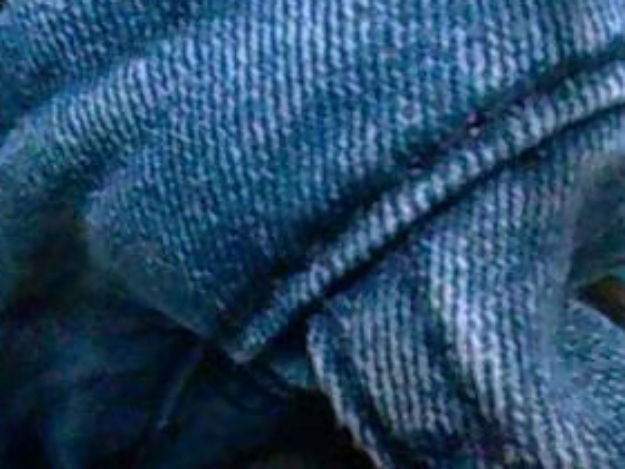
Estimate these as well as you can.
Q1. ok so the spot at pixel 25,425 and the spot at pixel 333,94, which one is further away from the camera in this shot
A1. The spot at pixel 25,425

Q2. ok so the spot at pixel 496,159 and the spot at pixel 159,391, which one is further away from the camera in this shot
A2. The spot at pixel 159,391

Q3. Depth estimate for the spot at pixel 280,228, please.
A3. ~63 millimeters

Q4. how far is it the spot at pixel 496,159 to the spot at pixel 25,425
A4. ~64 millimeters

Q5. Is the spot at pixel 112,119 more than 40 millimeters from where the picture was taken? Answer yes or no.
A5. Yes

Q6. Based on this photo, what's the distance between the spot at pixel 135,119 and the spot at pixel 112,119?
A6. ~2 millimeters

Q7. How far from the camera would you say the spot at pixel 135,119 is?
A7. ~70 millimeters

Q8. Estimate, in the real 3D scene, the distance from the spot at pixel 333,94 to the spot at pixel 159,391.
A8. ~37 millimeters

